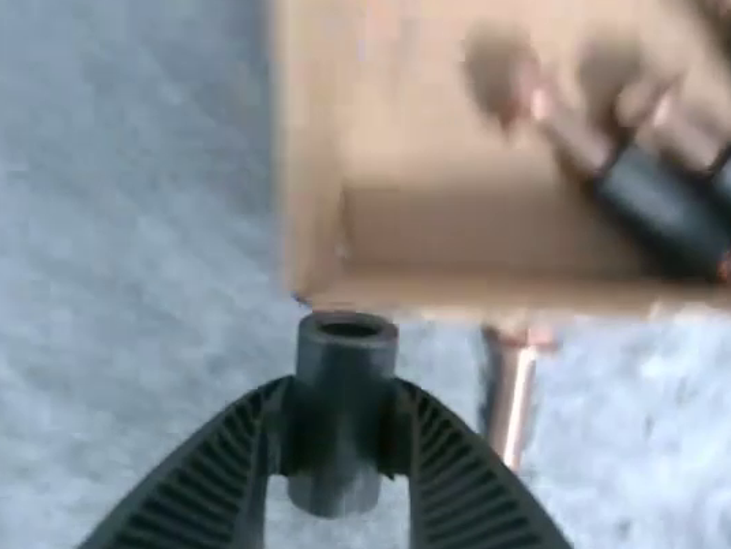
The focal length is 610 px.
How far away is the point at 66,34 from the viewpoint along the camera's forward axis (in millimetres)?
171

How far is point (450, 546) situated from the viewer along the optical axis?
0.085m

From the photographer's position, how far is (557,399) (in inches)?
6.74

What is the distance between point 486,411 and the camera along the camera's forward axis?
174mm

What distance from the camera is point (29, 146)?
0.177m

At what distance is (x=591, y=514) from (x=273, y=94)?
0.481 ft

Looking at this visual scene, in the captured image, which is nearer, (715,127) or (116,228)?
(715,127)

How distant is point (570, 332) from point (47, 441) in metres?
0.159

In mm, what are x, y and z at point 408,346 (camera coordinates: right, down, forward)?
(12, 20, 173)

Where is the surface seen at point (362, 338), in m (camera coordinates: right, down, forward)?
(-0.001, 0.013, 0.122)

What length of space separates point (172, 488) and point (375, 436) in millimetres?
38

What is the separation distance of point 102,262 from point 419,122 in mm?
99

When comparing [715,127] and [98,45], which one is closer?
[715,127]

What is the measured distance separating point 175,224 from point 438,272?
0.076 meters

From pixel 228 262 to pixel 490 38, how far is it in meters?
0.093

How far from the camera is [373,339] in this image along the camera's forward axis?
4.43 inches

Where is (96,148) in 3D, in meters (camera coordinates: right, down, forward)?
(-0.076, -0.036, 0.175)

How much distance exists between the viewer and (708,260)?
5.85 inches

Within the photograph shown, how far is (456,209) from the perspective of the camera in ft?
0.539

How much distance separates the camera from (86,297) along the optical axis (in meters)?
0.182

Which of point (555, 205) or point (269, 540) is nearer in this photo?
point (555, 205)
